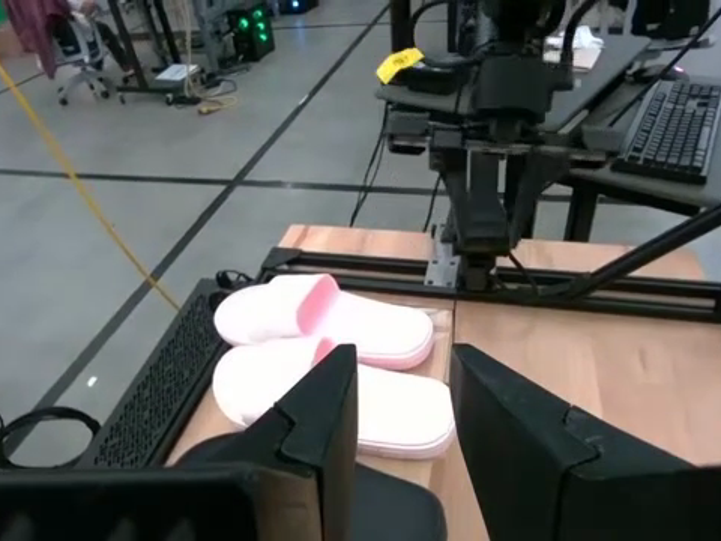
Please verify whether the lens is less than 6 m from pixel column 214, row 123.
Yes.
what depth is the slides at column 323, row 323 at
[meters]
0.54
Give me the depth of pixel column 275, row 241. [meters]
2.37
I need to know: is pixel column 627, row 145 nearer the camera than pixel column 11, row 304 is?
Yes.
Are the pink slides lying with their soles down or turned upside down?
Soles down
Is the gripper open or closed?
The gripper is open, with a gap between its two fingers.
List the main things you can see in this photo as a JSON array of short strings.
["pair of pink slides", "black gripper fingers", "wooden tabletop", "black metal frame", "black keyboard", "yellow tag", "office chair", "black cables", "grey floor with dark lines"]
